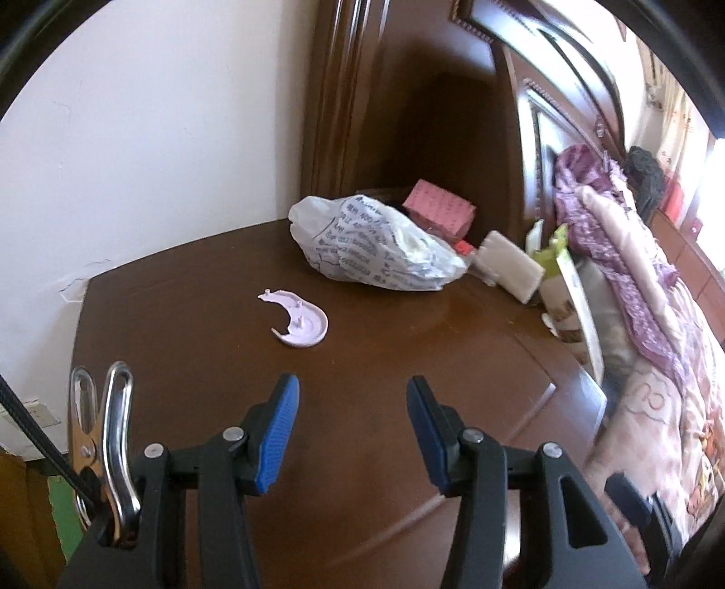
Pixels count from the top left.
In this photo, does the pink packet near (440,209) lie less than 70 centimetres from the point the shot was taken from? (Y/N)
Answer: Y
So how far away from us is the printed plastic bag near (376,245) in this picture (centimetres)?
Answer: Looks like 21.6 centimetres.
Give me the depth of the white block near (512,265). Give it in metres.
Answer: 0.269 metres or so.
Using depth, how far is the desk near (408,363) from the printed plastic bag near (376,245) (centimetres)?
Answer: Around 9.6 centimetres.
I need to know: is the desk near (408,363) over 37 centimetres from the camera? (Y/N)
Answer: N
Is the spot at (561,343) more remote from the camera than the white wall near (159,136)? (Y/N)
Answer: Y
